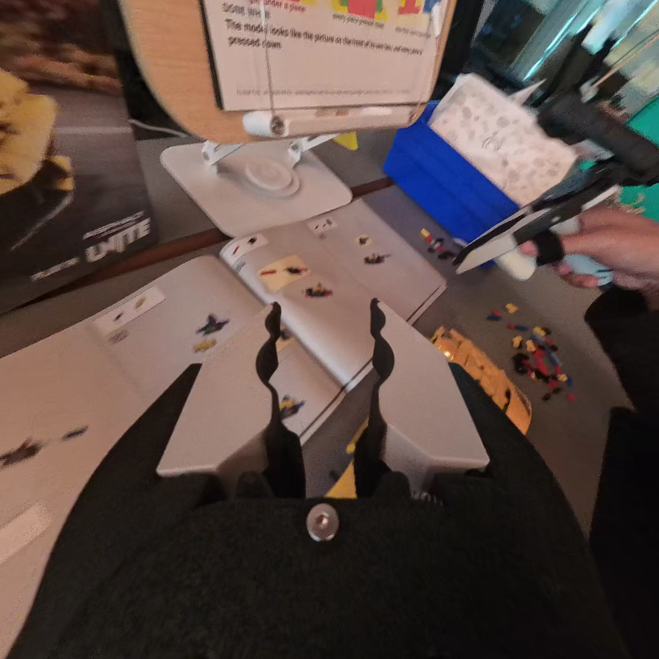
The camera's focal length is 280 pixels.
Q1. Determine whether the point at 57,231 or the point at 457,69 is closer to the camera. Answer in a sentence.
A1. The point at 57,231 is closest.

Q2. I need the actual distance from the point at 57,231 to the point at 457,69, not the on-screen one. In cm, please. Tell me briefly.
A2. Approximately 164.4 cm.

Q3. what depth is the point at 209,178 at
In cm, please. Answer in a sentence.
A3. It's about 34.4 cm away.

